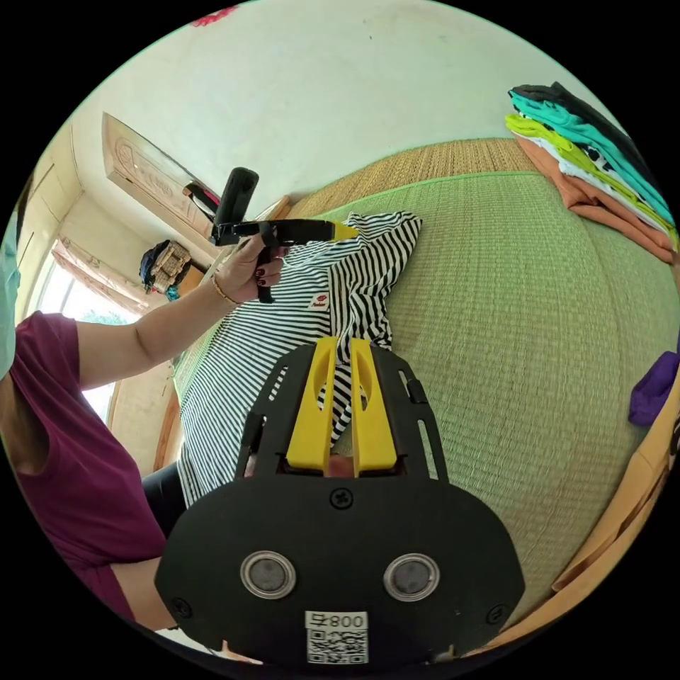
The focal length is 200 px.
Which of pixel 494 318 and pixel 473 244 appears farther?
pixel 473 244

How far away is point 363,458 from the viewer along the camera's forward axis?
60mm

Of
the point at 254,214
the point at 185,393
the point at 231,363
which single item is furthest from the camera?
the point at 254,214

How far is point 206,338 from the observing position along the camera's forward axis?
71.5 cm

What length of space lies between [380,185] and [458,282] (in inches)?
16.86

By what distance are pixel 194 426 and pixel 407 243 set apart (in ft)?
2.230

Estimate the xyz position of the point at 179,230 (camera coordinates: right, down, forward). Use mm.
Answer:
(-1760, -1263, 1519)

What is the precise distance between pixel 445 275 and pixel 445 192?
0.757ft

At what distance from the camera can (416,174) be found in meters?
0.369

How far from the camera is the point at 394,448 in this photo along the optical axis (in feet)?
0.206

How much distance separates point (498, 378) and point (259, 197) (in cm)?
131.8

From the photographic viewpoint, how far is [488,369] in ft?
0.516

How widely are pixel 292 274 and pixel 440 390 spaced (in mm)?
436

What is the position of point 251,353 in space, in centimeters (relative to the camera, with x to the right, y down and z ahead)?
(-20.1, 1.7, 42.7)

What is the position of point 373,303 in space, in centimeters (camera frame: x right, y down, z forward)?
(4.6, -5.7, 26.0)

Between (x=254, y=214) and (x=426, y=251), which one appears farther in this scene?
(x=254, y=214)

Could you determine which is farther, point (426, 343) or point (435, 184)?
point (435, 184)

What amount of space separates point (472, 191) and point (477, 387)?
0.360m

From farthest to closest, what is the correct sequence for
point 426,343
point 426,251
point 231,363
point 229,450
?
1. point 231,363
2. point 229,450
3. point 426,251
4. point 426,343

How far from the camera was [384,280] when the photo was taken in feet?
0.869

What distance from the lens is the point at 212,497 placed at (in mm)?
40

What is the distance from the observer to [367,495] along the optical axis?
0.147 feet

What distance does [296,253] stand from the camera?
52.8cm
